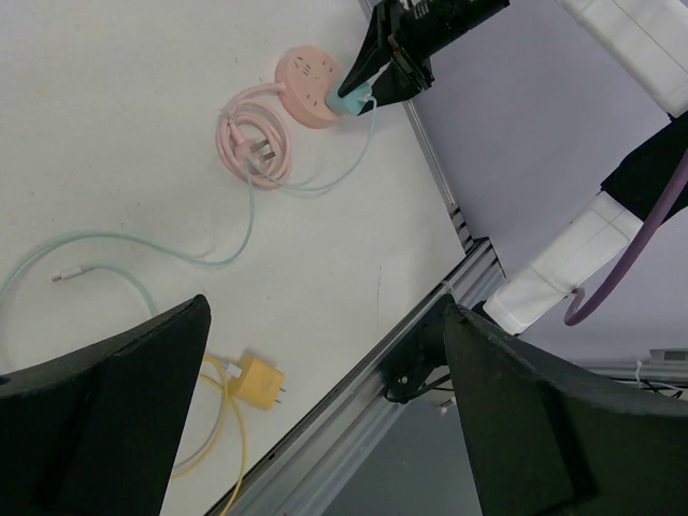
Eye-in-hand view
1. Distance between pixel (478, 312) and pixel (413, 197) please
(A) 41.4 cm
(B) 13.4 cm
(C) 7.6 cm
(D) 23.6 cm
(D) 23.6 cm
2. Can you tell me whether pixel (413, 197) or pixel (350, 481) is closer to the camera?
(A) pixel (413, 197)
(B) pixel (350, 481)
(B) pixel (350, 481)
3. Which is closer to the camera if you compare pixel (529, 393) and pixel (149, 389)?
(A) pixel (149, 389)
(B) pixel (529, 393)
(B) pixel (529, 393)
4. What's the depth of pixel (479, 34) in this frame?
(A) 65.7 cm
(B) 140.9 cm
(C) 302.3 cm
(A) 65.7 cm
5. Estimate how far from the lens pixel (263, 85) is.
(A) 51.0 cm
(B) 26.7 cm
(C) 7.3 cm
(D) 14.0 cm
(A) 51.0 cm
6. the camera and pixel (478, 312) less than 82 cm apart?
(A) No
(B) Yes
(B) Yes
